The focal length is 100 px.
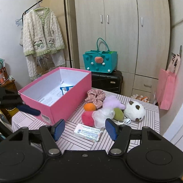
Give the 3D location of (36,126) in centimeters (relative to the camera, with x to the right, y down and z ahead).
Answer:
(-20.8, 13.3, 34.3)

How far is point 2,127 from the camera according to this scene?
0.116 meters

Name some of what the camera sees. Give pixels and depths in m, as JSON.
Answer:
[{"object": "pink paper bag", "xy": [167, 89], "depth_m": 0.608}, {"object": "pink box", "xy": [63, 104], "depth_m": 0.339}, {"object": "white tissue pack", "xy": [87, 132], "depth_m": 0.310}, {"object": "white panda plush", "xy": [134, 111], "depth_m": 0.344}, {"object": "white fluffy toy", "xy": [102, 115], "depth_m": 0.334}, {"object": "teal bag", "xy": [100, 62], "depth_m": 0.976}]

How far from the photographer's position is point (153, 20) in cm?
72.1

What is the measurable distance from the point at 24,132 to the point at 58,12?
1.563 metres

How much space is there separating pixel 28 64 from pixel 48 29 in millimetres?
512

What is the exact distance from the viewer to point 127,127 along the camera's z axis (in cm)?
9.4

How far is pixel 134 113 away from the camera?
344mm

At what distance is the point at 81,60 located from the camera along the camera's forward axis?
1.286 metres

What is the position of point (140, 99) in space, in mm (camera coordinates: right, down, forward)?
(566, 88, 1126)

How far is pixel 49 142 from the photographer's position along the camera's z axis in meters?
0.064

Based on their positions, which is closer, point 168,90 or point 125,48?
point 168,90

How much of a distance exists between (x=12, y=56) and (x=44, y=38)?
2.348 feet

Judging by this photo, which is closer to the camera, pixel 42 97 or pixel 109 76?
pixel 42 97

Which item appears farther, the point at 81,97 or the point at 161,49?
the point at 161,49

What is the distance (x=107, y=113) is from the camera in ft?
1.103

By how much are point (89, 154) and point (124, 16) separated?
1.157 metres

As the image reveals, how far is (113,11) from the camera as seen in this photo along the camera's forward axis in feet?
2.732
